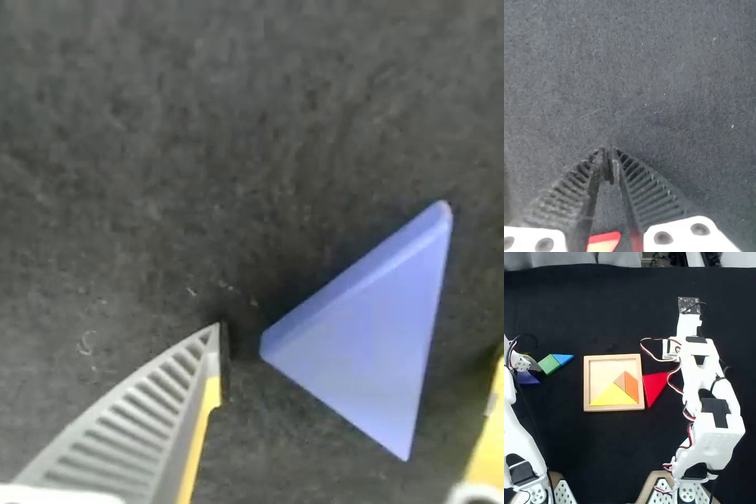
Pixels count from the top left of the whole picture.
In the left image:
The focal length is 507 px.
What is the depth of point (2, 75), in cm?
8.2
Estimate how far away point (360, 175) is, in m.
0.086
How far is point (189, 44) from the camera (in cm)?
7.5
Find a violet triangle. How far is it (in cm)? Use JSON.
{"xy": [365, 314], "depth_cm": 10.2}
